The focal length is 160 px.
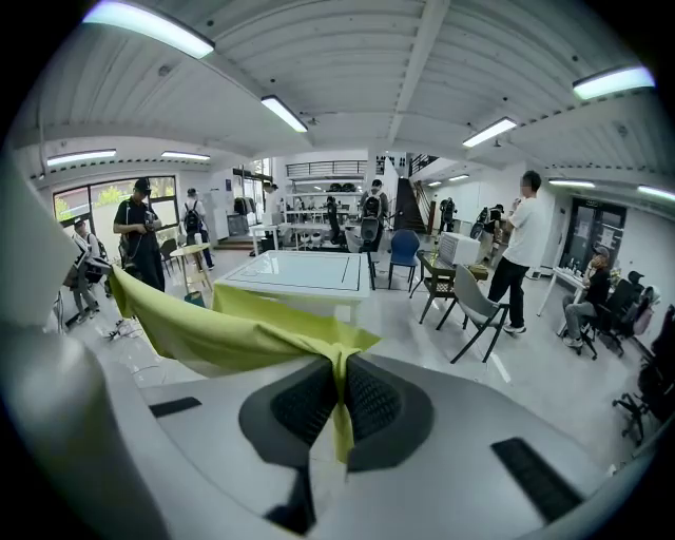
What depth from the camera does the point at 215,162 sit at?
4.72m

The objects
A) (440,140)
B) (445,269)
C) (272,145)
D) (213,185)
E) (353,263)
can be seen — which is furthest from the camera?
(213,185)

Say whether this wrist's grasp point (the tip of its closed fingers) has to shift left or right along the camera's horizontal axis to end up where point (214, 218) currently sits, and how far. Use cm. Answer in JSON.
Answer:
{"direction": "left", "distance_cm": 518.9}

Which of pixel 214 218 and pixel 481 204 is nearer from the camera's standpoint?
pixel 481 204

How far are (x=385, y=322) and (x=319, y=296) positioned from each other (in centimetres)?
147.6

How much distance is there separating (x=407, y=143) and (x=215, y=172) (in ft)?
23.73

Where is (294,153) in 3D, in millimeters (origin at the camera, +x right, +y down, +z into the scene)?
(-1455, -3895, 4441)

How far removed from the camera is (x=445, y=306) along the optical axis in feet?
7.41

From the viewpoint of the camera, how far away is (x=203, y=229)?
3461 mm

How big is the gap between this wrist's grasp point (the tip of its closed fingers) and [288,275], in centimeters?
90.3

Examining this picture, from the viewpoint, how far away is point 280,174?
23.355ft

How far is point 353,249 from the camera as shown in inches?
100.75

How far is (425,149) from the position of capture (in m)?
3.77

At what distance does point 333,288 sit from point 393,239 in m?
2.36

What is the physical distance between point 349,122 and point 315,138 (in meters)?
1.39

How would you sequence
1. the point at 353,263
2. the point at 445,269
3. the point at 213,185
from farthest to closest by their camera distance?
the point at 213,185, the point at 445,269, the point at 353,263

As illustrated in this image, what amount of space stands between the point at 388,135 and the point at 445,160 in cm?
303.6

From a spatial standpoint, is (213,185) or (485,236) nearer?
(485,236)

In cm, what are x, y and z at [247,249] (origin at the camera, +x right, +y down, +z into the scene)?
(-330.6, -84.7, 529.2)

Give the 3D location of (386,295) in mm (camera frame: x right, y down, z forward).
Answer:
(770, 375, 2570)

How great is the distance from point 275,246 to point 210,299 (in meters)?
1.99

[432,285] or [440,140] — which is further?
[440,140]

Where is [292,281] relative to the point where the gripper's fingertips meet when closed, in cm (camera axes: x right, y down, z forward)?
(-25.9, -0.7, 78.6)

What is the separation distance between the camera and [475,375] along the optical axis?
1133mm

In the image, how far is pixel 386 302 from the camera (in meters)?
2.41

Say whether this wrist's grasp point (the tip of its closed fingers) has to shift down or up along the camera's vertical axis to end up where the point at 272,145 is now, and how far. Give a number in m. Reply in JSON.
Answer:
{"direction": "up", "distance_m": 4.191}

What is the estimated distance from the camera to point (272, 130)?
3207 mm
